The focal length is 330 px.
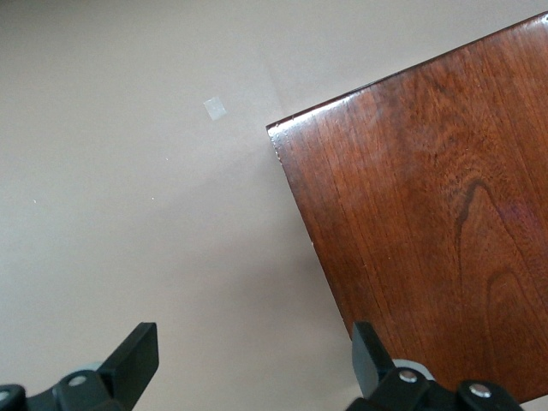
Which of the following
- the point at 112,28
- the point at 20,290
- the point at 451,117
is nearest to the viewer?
the point at 451,117

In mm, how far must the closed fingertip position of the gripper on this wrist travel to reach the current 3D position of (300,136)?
180

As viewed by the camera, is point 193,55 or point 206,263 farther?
point 206,263

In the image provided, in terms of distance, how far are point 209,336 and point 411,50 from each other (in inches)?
21.13

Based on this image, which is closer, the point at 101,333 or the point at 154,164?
the point at 154,164

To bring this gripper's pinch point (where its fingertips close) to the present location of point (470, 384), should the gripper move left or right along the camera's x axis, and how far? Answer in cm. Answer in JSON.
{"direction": "right", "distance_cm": 6.9}

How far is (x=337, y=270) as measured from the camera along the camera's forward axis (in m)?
0.305

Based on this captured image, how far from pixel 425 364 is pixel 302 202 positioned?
199 millimetres

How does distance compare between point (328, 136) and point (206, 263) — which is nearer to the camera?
point (328, 136)

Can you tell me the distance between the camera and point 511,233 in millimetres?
302

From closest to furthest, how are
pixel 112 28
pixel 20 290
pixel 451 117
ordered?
pixel 451 117
pixel 112 28
pixel 20 290

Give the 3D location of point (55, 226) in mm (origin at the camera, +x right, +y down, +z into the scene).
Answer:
(-346, 27, 514)

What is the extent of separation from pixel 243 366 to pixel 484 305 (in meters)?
0.385

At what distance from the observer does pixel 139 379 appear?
13.3cm

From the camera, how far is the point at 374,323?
31.3cm

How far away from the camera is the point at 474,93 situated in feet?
0.934

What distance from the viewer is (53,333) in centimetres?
53.9

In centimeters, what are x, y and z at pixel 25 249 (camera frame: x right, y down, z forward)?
(-39.7, 6.4, 51.9)

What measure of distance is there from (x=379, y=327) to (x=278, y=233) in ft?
0.772

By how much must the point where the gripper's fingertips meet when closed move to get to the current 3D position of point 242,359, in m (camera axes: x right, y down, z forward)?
(-0.046, 0.185, 0.381)

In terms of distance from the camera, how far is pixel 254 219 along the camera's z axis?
1.681 feet

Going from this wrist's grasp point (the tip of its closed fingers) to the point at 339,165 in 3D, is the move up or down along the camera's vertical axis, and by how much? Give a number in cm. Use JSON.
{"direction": "up", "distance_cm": 10.1}

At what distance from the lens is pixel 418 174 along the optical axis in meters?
0.294

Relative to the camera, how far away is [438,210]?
29.8 cm

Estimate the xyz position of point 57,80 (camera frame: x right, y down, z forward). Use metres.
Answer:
(-0.321, -0.188, 0.482)

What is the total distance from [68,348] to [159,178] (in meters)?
0.325

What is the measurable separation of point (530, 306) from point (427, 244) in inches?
4.69
